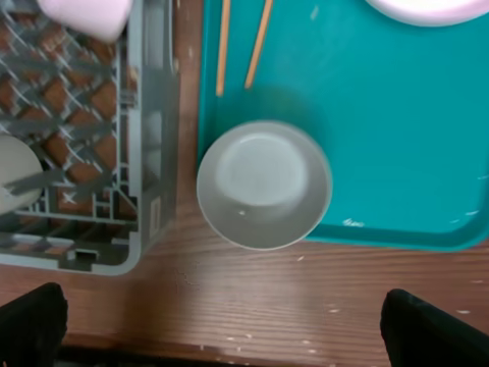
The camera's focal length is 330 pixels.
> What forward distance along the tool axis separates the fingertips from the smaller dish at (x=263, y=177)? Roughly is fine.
24 cm
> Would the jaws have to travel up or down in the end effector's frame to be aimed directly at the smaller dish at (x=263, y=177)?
down
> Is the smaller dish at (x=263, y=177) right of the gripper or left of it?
right
